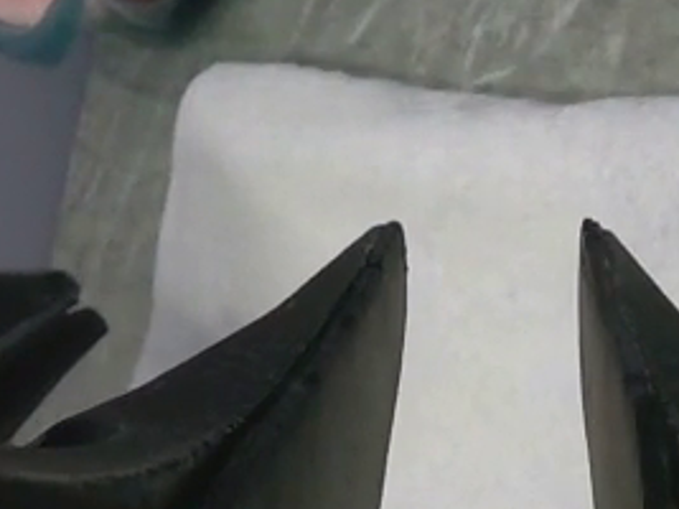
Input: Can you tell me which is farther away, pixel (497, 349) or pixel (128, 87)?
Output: pixel (128, 87)
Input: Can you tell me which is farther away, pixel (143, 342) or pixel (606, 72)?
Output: pixel (143, 342)
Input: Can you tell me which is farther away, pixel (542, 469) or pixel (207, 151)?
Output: pixel (207, 151)
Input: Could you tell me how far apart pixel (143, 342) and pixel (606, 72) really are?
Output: 35.4 cm
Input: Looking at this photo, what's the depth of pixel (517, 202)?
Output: 30.2 cm
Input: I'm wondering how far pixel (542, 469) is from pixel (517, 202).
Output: 8.0 cm
